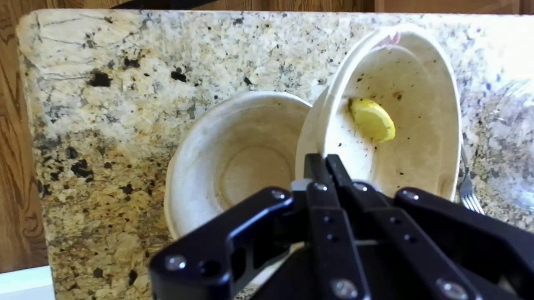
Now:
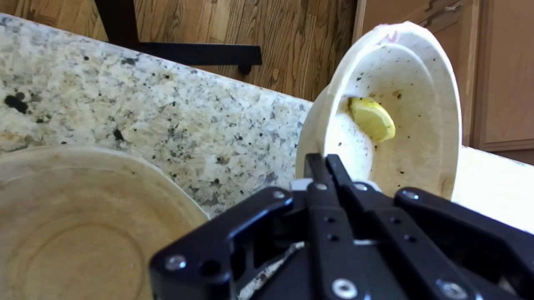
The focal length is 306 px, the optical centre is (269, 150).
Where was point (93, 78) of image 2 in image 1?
[218, 42]
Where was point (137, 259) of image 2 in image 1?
[285, 164]
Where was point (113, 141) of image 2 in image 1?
[245, 86]
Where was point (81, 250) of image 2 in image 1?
[249, 165]
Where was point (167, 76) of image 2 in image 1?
[267, 25]
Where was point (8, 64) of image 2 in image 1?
[164, 49]
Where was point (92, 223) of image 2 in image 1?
[250, 146]
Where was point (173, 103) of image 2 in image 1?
[277, 46]
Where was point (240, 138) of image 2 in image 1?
[331, 60]
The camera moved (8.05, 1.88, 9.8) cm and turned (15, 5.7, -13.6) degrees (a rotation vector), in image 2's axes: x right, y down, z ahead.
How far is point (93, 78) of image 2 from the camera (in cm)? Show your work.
In image 1: (218, 42)
Lens distortion: small
Without the rotation = (218, 42) rotated by (-15, -5.7, 13.6) degrees = (207, 113)
Disparity in x = 207 - 93 = 114 px
Pixels from centre = 207 - 269 = -62 px
Depth = (focal length * move right - pixels from centre * move ahead) / disparity = (306 * 8.05 - (-62) * 9.8) / 114 = (2463.3 - (-607.6)) / 114 = 3070.9 / 114 = 26.9 cm
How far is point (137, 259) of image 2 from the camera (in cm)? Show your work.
In image 1: (285, 164)
Lens distortion: small
Without the rotation = (285, 164) rotated by (-15, -5.7, 13.6) degrees = (241, 246)
Disparity in x = 241 - 137 = 104 px
Pixels from centre = 241 - 269 = -28 px
Depth = (focal length * move right - pixels from centre * move ahead) / disparity = (306 * 8.05 - (-28) * 9.8) / 104 = (2463.3 - (-274.4)) / 104 = 2737.7 / 104 = 26.3 cm
